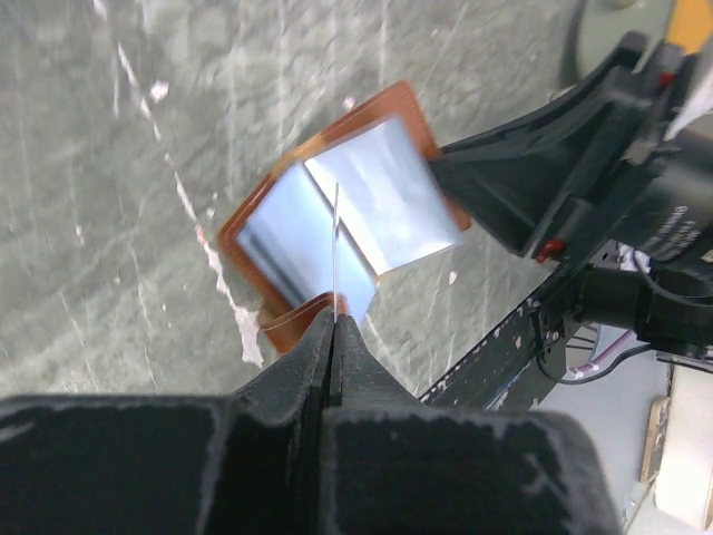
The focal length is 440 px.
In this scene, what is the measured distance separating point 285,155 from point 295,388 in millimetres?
184

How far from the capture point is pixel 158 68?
199 mm

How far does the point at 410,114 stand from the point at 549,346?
0.313m

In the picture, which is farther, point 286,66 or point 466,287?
point 466,287

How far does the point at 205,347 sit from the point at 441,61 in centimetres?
25.4

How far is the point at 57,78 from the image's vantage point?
0.576 ft

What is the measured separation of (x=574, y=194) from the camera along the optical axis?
0.201 m

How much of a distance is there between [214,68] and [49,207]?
0.329 feet

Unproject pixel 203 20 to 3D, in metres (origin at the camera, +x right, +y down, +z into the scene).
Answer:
(-0.073, -0.120, 0.208)

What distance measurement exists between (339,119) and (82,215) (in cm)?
13.9

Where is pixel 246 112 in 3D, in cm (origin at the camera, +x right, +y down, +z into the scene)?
(-5.7, -8.3, 22.8)

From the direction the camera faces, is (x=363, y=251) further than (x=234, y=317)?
Yes

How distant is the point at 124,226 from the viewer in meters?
0.197

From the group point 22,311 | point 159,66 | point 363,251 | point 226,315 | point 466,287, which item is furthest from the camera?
point 466,287

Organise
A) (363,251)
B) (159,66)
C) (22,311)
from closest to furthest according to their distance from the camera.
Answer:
1. (22,311)
2. (159,66)
3. (363,251)

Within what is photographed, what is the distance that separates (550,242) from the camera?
8.86 inches

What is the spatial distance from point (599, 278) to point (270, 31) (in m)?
0.409

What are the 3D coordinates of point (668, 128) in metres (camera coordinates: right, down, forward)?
(0.119, -0.054, 0.164)

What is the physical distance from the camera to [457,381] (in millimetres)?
371

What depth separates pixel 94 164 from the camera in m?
0.187

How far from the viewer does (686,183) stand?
0.591 ft

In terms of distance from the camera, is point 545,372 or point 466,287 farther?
point 545,372

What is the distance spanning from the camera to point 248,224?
220 mm
